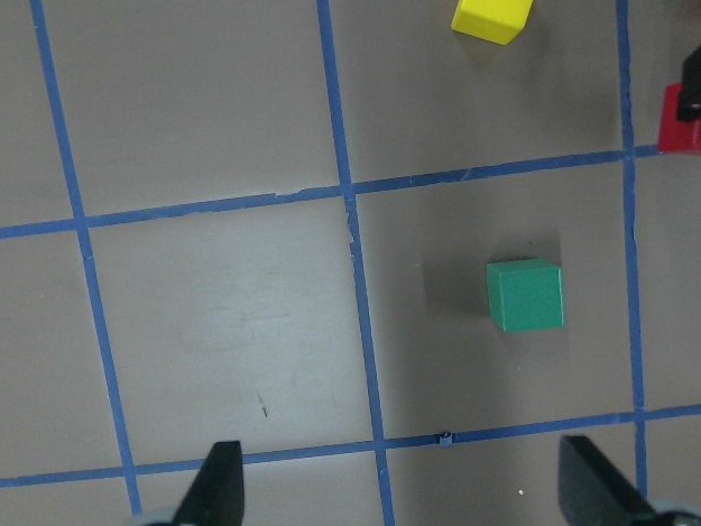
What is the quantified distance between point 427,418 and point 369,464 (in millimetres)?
72

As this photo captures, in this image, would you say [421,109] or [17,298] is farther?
[17,298]

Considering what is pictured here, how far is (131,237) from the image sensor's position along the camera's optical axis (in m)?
0.466

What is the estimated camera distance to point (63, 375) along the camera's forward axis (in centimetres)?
48.9

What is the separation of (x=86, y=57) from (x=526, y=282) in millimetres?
412

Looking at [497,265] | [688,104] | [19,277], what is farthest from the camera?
[19,277]

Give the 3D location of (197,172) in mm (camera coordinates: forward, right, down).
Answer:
(455, -133, -79)

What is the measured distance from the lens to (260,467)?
49.7cm

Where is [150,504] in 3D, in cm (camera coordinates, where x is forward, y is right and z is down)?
(50.7, -19.4, 23.4)

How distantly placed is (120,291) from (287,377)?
0.561 ft

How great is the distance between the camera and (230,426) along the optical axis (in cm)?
49.1

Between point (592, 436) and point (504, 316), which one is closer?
point (504, 316)

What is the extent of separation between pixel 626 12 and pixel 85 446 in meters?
0.619

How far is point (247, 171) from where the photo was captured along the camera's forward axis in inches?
17.85

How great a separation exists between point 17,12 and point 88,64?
0.072 meters

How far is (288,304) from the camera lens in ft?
1.544

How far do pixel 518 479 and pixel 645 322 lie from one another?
0.187 meters

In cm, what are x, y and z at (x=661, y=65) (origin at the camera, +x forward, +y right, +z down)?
(42.7, 26.0, -16.5)

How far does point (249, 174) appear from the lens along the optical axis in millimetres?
454

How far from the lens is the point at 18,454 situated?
0.504 metres

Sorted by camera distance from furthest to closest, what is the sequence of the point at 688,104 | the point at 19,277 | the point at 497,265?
the point at 19,277, the point at 497,265, the point at 688,104

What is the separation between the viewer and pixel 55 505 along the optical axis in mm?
511

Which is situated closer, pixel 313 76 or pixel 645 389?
pixel 313 76
